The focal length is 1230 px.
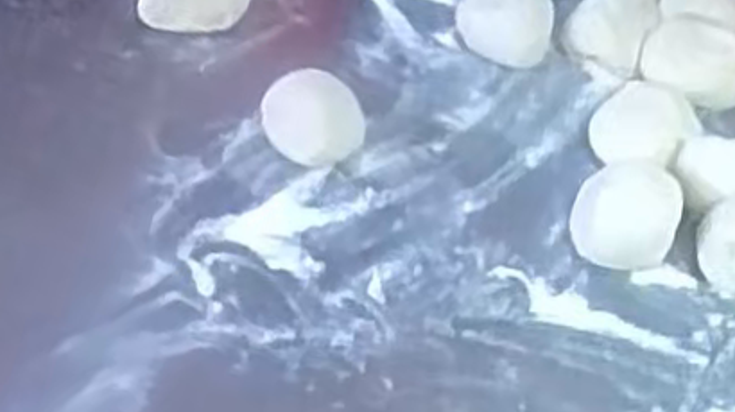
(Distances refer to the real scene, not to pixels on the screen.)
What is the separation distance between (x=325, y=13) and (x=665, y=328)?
317mm

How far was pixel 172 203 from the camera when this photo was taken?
71.9 centimetres

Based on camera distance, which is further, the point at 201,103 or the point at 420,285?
the point at 201,103

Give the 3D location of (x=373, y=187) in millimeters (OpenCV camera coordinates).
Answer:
(4, -11, 704)

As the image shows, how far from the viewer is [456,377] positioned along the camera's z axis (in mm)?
624

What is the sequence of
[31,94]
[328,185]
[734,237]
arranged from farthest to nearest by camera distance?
[31,94] > [328,185] > [734,237]

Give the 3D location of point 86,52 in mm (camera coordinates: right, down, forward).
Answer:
(-188, -103, 827)

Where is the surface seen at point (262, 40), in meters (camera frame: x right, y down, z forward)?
(-0.068, -0.108, 0.803)

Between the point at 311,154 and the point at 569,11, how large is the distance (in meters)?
0.20

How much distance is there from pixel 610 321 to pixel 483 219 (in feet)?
0.30

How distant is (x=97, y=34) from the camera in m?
0.83

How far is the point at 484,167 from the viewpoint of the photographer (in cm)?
71.2

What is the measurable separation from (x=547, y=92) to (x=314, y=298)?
20.1cm

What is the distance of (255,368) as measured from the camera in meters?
0.64

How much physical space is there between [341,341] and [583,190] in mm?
156

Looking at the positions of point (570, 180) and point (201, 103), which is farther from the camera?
point (201, 103)

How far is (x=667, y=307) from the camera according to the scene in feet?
2.10

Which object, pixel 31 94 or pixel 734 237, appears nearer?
pixel 734 237

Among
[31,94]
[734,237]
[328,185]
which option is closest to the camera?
[734,237]

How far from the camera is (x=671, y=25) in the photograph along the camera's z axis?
73.1cm

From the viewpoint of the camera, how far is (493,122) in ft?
2.42

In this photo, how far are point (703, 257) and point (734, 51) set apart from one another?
0.457ft

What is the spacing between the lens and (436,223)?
0.69 metres
